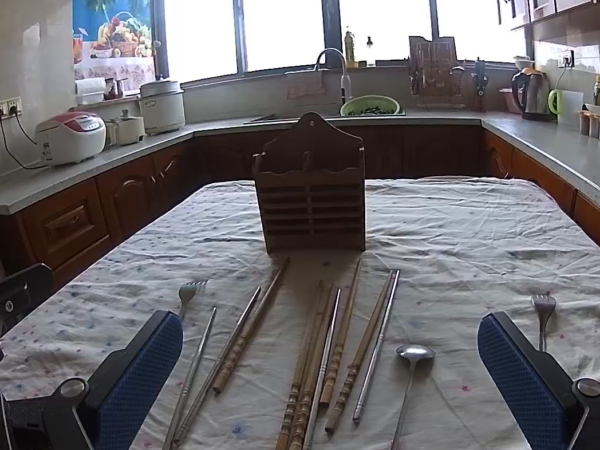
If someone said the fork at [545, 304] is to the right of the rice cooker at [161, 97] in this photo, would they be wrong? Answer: No.
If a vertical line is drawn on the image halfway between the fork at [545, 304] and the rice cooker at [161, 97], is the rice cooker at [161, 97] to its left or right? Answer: Left.
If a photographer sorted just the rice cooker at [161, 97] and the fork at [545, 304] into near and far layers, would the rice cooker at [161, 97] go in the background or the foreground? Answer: The background.
